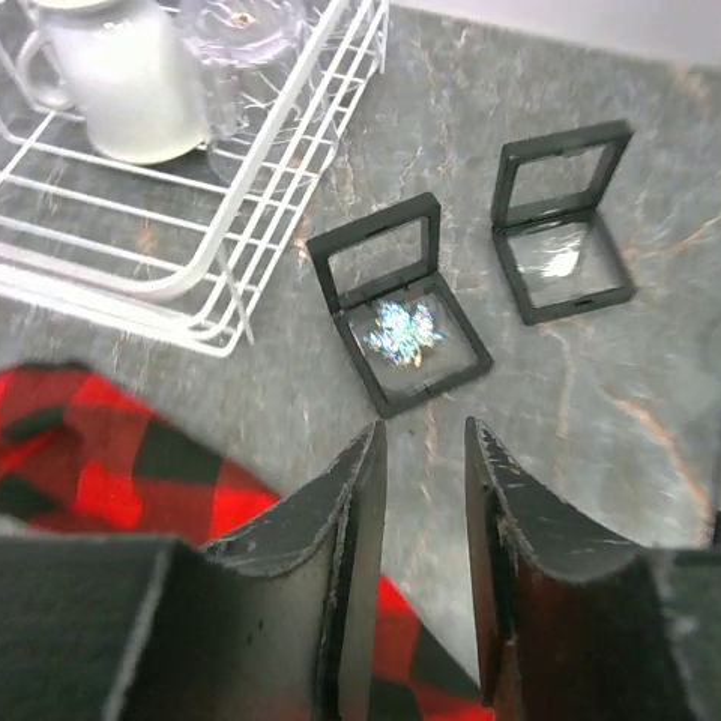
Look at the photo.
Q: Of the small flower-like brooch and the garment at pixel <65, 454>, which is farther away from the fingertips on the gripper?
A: the garment
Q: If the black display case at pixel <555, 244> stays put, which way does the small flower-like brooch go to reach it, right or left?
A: right
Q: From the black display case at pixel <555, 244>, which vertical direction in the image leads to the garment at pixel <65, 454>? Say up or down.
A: down
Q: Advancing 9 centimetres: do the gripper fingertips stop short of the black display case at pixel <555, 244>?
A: yes
